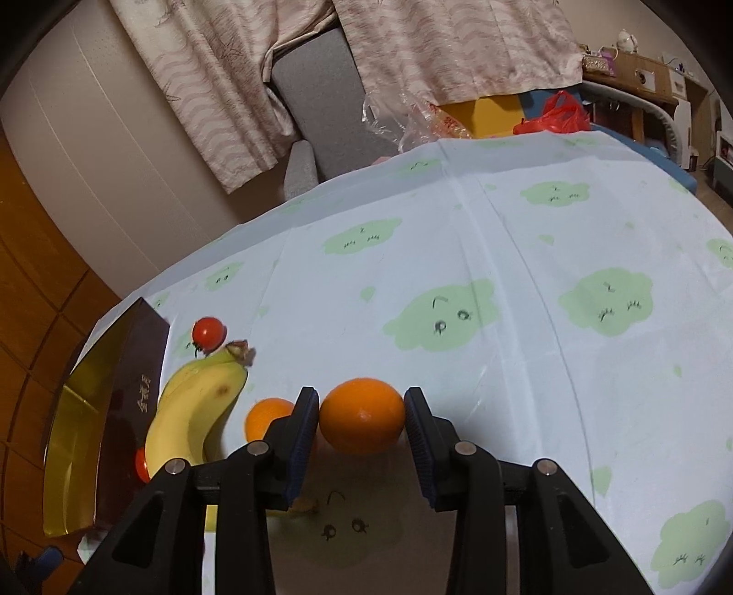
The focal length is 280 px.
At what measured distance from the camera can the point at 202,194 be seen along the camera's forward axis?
40.81 inches

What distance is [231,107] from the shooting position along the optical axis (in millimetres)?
666

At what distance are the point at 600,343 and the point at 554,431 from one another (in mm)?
55

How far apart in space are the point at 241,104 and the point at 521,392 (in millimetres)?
1043

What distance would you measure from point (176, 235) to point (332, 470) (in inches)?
57.03

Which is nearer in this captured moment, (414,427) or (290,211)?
(414,427)

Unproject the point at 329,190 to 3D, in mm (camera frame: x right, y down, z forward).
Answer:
(-41, -169, 340)

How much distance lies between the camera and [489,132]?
2.345ft

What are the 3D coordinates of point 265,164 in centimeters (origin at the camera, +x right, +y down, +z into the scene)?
(-33.9, -55.2, 85.3)

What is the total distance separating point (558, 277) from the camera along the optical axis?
0.455ft

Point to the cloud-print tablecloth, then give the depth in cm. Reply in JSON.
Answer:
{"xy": [550, 284], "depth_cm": 13.9}

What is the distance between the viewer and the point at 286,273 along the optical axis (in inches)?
9.78

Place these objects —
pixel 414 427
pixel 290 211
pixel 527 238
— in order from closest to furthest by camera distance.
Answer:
pixel 414 427, pixel 527 238, pixel 290 211

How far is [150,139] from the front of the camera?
77.5 cm

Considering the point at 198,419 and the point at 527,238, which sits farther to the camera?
the point at 527,238

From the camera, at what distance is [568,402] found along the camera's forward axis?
0.098m

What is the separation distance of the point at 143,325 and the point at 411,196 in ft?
1.036

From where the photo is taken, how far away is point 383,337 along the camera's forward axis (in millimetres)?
163
